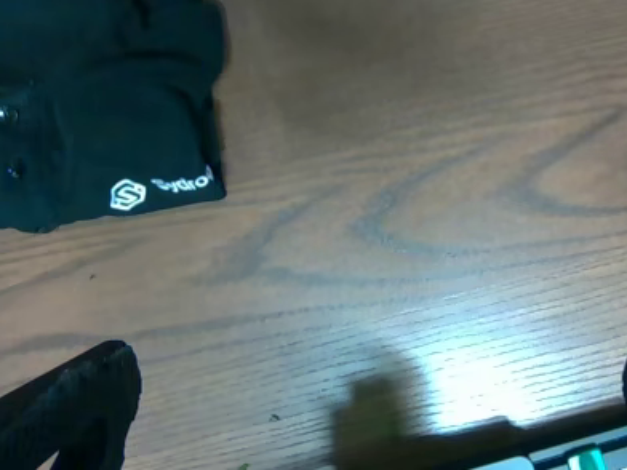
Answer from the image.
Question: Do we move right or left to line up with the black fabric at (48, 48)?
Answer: left

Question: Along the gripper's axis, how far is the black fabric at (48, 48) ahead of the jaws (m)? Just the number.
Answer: 0.262

